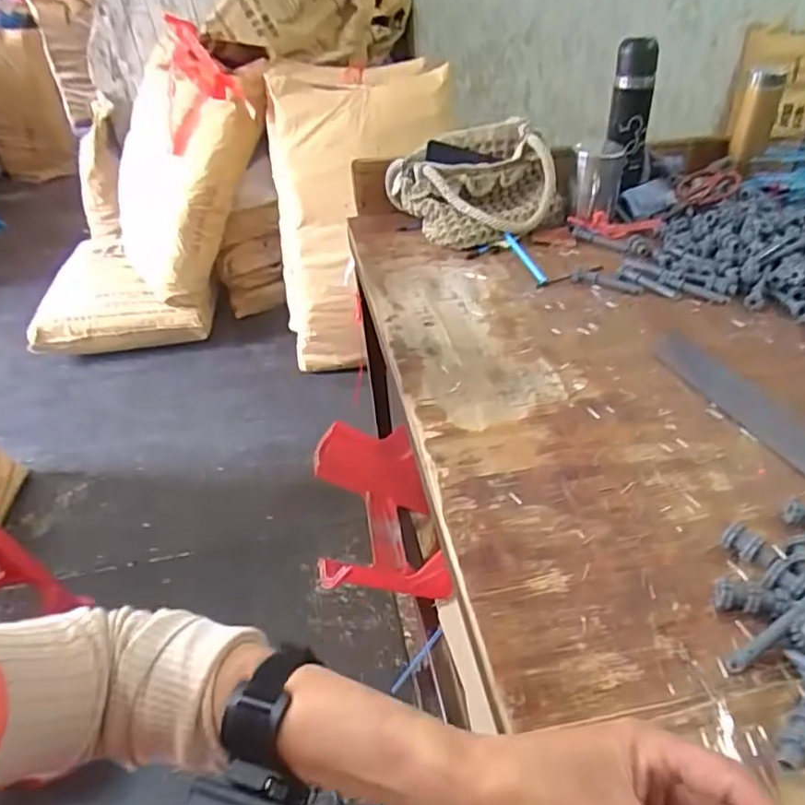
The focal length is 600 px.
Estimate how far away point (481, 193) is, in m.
0.878
